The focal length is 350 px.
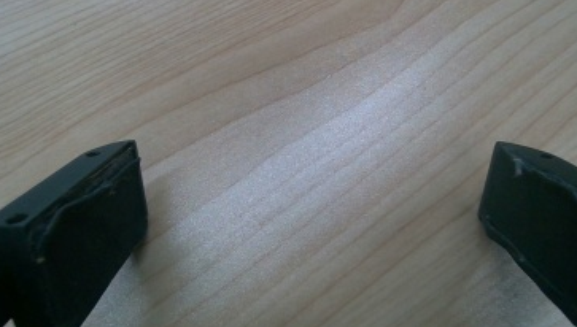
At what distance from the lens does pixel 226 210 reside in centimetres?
12.6

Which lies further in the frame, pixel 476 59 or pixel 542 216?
pixel 476 59

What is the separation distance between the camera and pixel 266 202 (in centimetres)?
12.7

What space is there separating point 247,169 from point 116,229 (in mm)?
56

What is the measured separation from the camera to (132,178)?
0.089m

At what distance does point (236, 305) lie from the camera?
117mm

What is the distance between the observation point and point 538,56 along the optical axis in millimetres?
144

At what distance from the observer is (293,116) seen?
136 mm

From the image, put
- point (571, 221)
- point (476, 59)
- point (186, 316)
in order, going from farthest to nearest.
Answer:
point (476, 59)
point (186, 316)
point (571, 221)

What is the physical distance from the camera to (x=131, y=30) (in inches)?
5.85

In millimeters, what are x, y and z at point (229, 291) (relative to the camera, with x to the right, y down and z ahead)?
(-20, 44, 118)

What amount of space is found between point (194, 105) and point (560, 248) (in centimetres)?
12.3

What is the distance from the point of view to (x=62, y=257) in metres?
0.065

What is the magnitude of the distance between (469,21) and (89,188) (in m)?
0.159

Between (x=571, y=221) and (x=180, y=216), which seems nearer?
(x=571, y=221)

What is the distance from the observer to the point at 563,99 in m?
0.138

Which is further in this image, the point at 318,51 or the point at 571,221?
the point at 318,51

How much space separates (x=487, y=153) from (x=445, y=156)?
17 millimetres

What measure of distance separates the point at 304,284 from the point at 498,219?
0.208 ft

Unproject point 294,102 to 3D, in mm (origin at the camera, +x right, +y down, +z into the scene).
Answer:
(3, -25, 138)

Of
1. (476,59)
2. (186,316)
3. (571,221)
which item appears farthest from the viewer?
(476,59)

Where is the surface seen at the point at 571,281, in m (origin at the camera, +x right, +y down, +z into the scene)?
(0.058, 0.024, 0.071)

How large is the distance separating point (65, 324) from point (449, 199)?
12.0 centimetres
